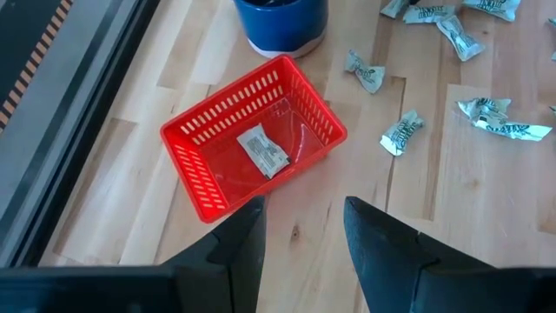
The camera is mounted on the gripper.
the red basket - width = 151 millimetres.
